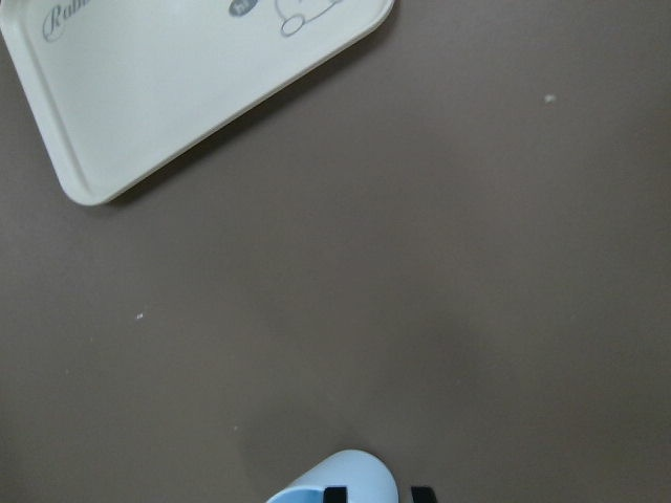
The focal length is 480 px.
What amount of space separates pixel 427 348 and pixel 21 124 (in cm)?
39.7

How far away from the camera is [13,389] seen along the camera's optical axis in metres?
0.42

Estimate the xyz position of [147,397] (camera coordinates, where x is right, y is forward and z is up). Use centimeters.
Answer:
(-14.9, 38.1, -11.6)

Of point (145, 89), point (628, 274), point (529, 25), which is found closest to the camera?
point (628, 274)

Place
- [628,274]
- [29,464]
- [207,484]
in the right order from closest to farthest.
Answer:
[628,274]
[207,484]
[29,464]

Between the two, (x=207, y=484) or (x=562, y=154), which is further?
(x=207, y=484)

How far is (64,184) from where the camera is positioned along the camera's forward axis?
1.304 ft

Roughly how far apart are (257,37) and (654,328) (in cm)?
32.6

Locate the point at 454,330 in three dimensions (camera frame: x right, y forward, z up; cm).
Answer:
(7.6, 31.2, -5.2)

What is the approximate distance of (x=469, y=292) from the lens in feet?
1.02

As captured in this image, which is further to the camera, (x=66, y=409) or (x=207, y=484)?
(x=66, y=409)

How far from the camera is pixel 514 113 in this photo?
30.5 centimetres

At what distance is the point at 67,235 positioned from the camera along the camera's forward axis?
40.9 centimetres

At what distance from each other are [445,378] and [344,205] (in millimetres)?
133

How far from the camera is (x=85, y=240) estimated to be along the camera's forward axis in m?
0.40

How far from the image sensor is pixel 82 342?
15.79 inches

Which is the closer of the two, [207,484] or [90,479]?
[207,484]

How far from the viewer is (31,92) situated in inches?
16.49

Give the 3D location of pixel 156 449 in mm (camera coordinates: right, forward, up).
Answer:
(-140, 377, -155)

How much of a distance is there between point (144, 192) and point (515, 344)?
11.69 inches

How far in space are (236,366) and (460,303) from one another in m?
0.17

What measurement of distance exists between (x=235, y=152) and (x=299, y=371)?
0.17 metres

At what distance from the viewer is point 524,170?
302 mm
